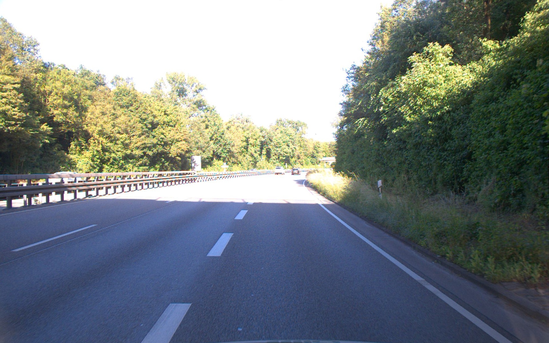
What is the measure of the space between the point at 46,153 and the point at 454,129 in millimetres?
59394

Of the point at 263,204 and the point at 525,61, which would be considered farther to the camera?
the point at 263,204

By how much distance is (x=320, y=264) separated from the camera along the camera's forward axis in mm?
7532

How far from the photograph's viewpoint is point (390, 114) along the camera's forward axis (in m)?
24.1

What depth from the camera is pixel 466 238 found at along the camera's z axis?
807cm

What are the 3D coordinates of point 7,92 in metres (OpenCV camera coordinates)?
(-24.25, -6.52, 41.31)

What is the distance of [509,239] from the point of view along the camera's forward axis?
272 inches

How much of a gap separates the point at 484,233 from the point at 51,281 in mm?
6300

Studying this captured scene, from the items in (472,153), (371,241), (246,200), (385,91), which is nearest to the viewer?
(371,241)

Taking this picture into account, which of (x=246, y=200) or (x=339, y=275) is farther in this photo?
(x=246, y=200)

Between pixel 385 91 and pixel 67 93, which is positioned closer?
pixel 385 91

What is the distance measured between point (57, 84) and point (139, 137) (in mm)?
21285

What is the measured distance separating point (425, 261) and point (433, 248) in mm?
761

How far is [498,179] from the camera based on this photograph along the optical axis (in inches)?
512

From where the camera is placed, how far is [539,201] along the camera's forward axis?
1064 cm

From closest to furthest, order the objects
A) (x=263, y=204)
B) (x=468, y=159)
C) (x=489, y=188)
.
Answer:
(x=489, y=188), (x=468, y=159), (x=263, y=204)

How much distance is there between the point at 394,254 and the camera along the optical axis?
8581mm

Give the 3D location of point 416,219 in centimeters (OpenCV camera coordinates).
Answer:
(311, 109, 1044)

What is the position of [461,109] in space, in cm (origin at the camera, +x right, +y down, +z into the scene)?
(615, -189, 1559)

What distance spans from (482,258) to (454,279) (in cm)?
87

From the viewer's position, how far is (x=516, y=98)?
11415 millimetres

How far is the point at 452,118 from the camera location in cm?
1666

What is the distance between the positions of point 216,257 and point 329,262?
6.40ft
